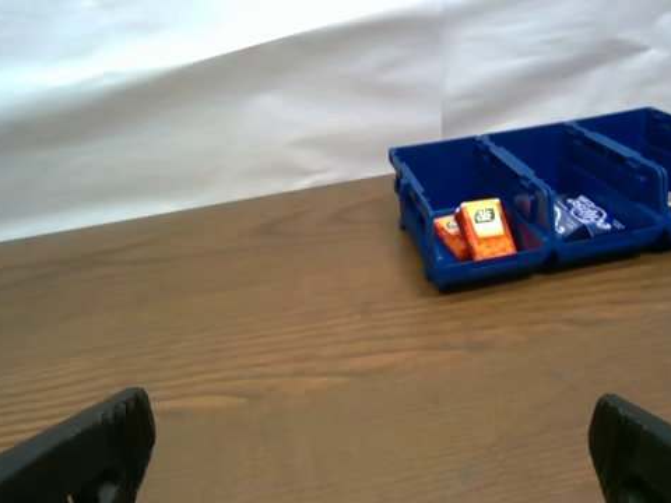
**Find any tray and give the pixel. Answer in JSON.**
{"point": [582, 158]}

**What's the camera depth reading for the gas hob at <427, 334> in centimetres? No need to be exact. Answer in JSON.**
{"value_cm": null}

**From the camera, how far is the spot at <59, 243> in centimetres? No need to be exact. Answer in JSON.**
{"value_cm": 59}

**Tell me how far into the scene the spot at <358, 59> sits, measured from the camera. In centimetres, please. No need to be exact. Answer in JSON.**
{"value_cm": 54}

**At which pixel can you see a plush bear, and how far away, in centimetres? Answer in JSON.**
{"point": null, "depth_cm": null}

